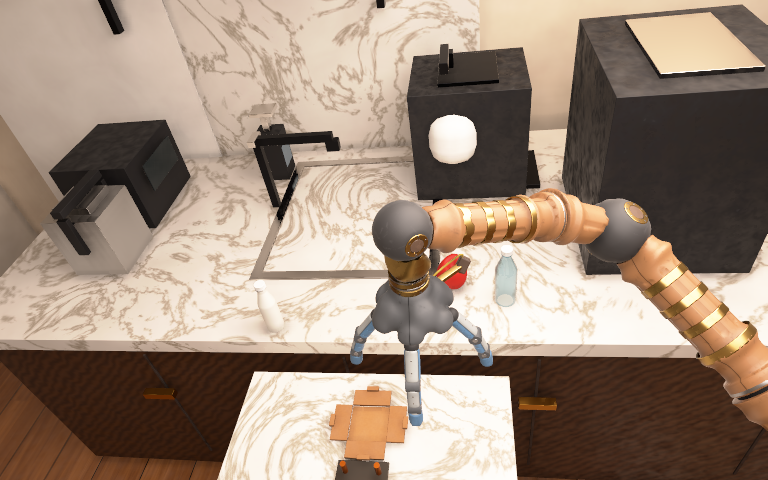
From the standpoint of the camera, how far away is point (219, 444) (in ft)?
7.505

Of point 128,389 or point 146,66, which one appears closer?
point 128,389

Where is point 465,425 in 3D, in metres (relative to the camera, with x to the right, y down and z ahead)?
(0.226, 0.514, 1.456)

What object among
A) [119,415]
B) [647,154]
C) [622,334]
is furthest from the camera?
[119,415]

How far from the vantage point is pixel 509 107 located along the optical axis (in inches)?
70.78

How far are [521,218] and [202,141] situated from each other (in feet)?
6.915

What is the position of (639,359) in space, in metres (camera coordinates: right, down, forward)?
(0.776, 0.363, 1.594)

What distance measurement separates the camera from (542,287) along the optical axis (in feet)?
5.505

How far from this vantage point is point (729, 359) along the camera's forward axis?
0.788m

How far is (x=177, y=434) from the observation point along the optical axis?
2.268 meters

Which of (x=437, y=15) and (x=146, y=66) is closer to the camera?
(x=437, y=15)

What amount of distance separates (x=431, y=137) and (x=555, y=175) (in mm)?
577

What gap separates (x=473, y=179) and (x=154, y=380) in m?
1.433

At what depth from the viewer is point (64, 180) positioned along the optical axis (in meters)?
2.074

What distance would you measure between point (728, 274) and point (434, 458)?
106.7 centimetres

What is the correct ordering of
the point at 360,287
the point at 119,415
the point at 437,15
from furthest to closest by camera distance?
the point at 119,415
the point at 437,15
the point at 360,287

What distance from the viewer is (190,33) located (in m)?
2.189

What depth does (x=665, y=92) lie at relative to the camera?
127.7 cm

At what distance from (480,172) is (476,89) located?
0.328 meters

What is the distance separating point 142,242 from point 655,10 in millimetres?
2241

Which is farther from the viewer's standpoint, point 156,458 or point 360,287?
point 156,458

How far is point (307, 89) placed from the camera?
7.546 ft

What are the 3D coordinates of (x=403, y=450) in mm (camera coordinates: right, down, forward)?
(53, 571, 1424)
